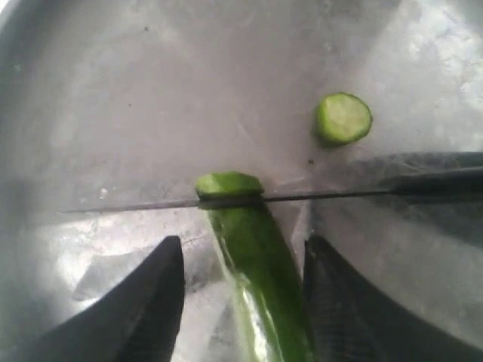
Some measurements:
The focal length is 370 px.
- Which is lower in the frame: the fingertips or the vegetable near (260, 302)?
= The vegetable near (260, 302).
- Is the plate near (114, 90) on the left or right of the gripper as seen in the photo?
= left
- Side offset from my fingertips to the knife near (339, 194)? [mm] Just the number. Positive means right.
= 41
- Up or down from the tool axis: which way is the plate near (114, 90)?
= up
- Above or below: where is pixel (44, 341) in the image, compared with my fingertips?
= Below.
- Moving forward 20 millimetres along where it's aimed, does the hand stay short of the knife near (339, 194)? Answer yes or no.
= Yes.
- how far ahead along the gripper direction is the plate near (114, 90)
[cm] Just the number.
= 5.0
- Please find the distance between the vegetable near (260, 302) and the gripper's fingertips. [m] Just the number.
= 0.012
